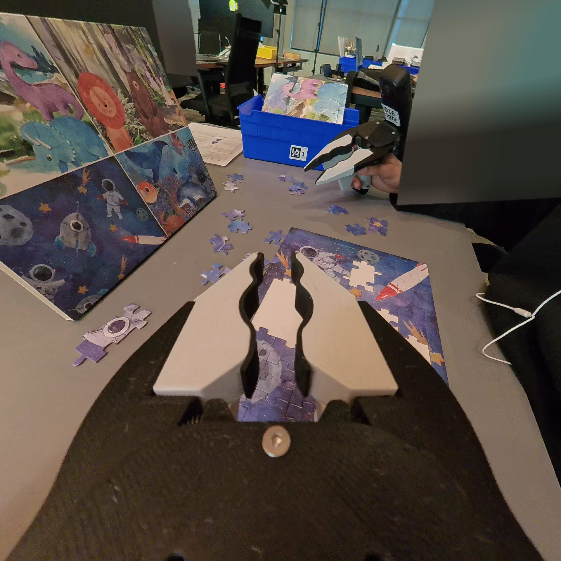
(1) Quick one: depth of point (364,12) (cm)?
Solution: 442.5 cm.
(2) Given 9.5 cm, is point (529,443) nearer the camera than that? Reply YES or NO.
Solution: NO.
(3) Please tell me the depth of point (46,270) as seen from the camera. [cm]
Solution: 20.9 cm.
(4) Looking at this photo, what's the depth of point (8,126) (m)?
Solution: 0.190 m.
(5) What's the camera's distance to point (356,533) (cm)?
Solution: 3.9 cm.
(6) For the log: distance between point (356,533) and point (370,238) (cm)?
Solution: 39.4 cm.
